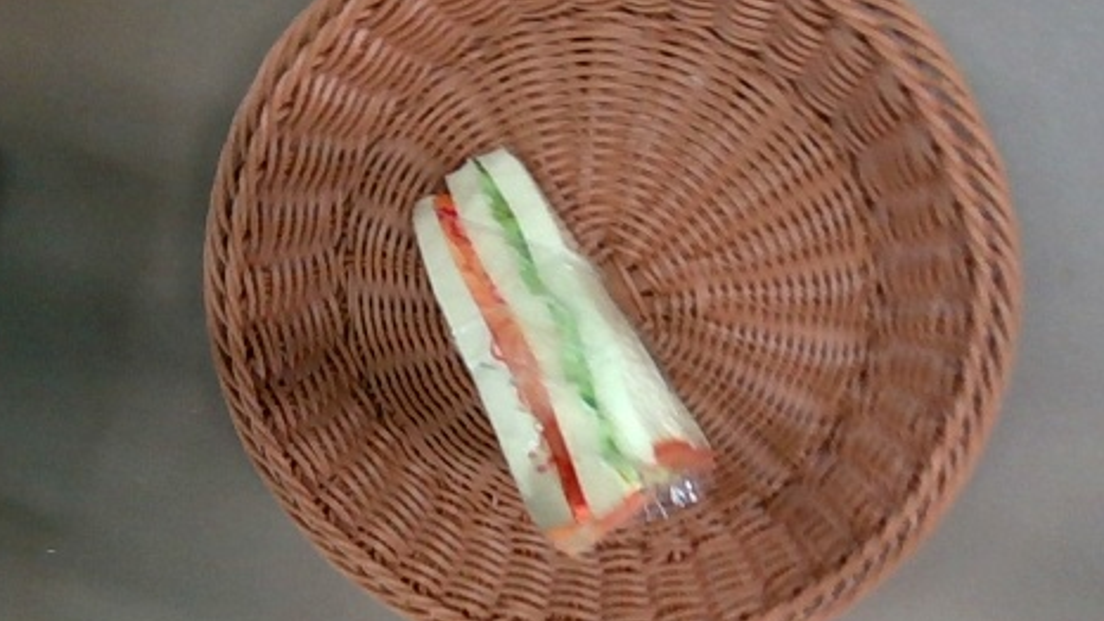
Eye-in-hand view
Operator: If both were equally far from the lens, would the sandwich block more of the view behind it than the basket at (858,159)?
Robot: no
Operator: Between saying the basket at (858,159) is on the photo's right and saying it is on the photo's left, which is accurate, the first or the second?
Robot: the first
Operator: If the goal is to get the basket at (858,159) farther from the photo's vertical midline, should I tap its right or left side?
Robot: left
